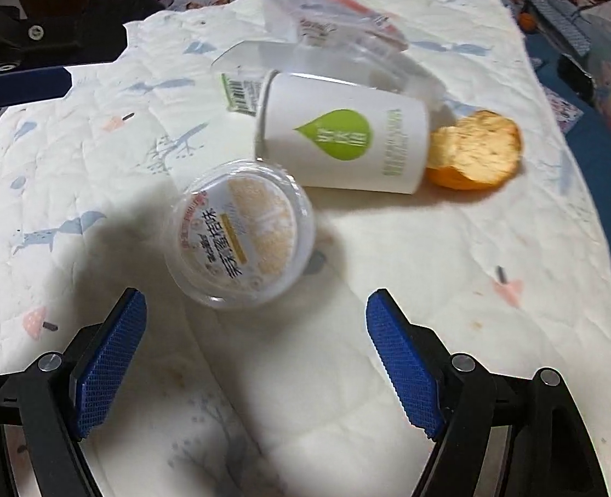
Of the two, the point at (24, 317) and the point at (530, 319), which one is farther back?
The point at (24, 317), by depth.
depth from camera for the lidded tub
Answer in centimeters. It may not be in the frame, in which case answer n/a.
It's about 15.2 cm away.
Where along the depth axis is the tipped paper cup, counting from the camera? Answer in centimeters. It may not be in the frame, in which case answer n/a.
That's 14.8 cm.
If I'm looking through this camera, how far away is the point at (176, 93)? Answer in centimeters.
Around 28.9 cm.
